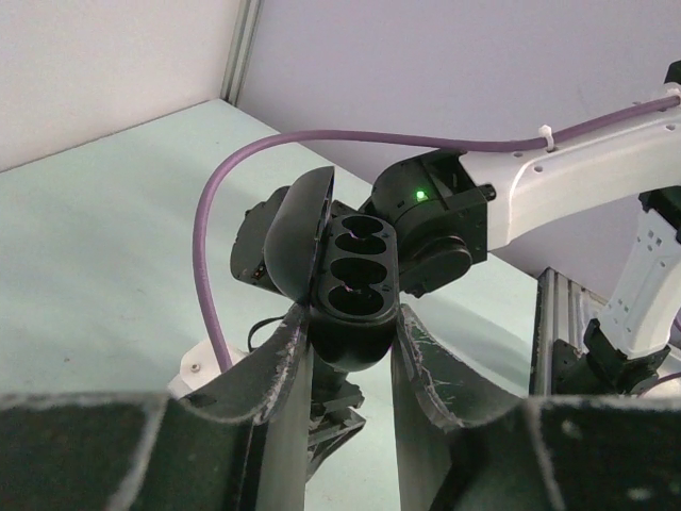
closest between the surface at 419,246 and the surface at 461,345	The surface at 419,246.
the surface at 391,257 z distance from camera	5.6 inches.
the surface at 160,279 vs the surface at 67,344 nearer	The surface at 67,344.
